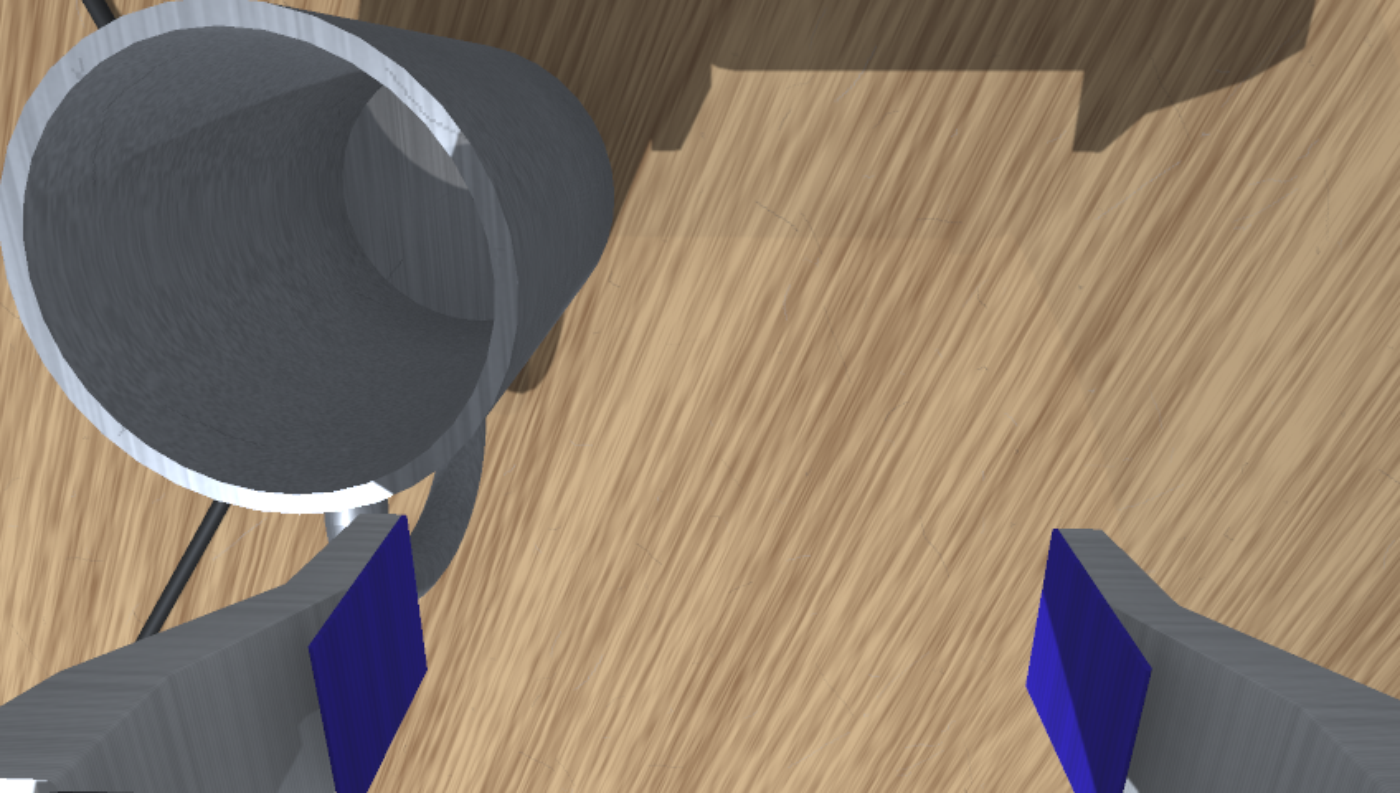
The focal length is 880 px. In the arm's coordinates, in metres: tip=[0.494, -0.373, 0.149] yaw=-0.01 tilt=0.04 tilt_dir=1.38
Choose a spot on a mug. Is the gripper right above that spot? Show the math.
Mug: pixel (299, 250)
Where the gripper would land: (725, 346)
Error right in the image ≈ -0.088 m
Error up in the image ≈ 0.028 m
Image right, in the arm's axes = (cos(yaw), sin(yaw)) = (cos(-0.01), sin(-0.01)) = (1.000, -0.010)
Image up, in the arm's axes = (-sin(yaw), cos(yaw)) = (0.010, 1.000)
Move = error right * image right + error up * image up = -0.088 * (1.000, -0.010) + 0.028 * (0.010, 1.000) = (-0.088, 0.029) m
Goal = tip + move = (0.494, -0.373) + (-0.088, 0.029) = (0.406, -0.344) m
Distance to move = sqrt((-0.088)^2 + 0.029^2) = 0.093 m
Lined up (within 0.02 m)? 0.093 >= 0.02, so no
